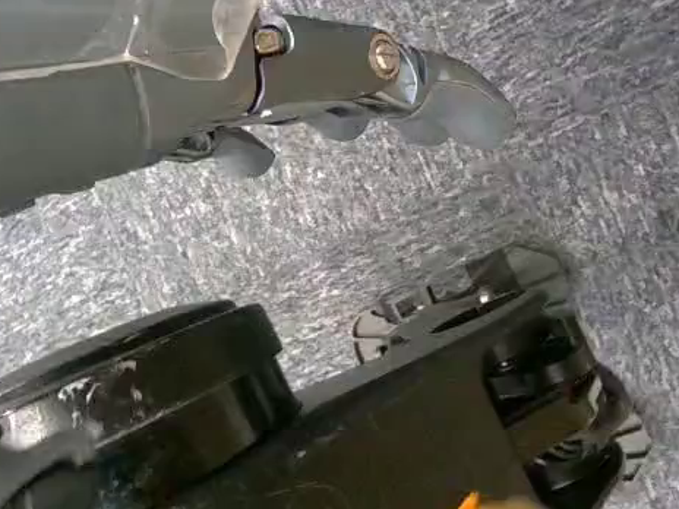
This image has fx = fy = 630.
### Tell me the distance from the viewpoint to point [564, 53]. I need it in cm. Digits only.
54.1

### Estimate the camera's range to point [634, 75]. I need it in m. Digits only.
0.523

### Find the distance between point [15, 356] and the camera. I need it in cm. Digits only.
86.5

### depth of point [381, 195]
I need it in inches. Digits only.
24.6

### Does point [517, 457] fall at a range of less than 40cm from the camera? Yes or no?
yes

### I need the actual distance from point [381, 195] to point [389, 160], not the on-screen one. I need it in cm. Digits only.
3.5

